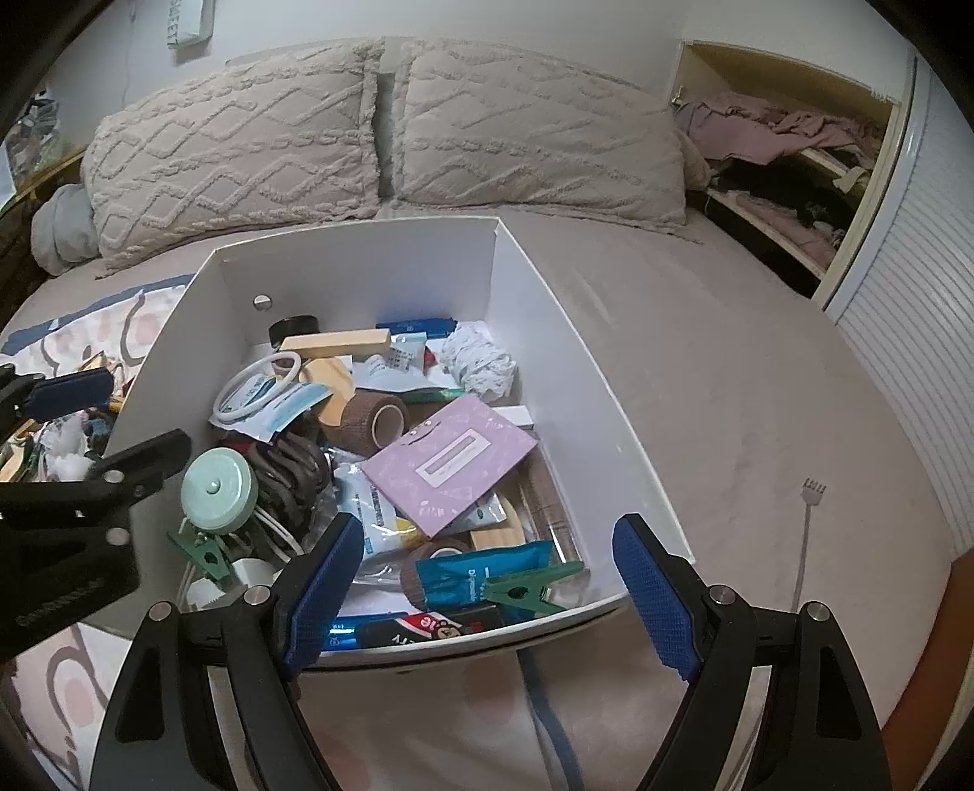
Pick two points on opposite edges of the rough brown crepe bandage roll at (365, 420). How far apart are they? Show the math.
Actual size: about 3.8 cm
Edges: (347, 404), (391, 443)
Size in pixels = sqrt((391 - 347)^2 + (443 - 404)^2) = 59 px
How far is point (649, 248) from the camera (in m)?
0.618
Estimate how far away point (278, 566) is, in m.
0.176
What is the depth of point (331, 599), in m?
0.083
